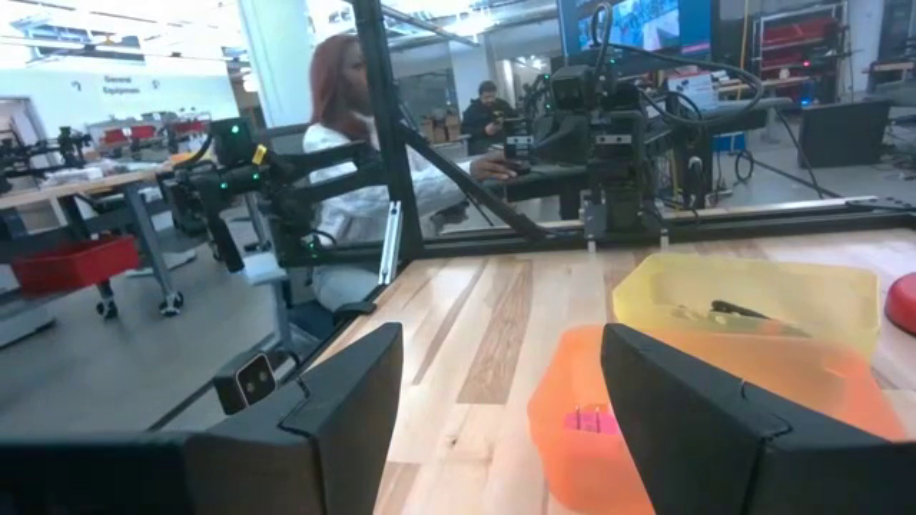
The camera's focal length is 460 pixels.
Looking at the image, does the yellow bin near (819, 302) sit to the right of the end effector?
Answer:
Yes
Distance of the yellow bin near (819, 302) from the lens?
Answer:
Approximately 41.1 centimeters
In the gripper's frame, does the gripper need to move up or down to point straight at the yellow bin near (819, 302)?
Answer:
Down
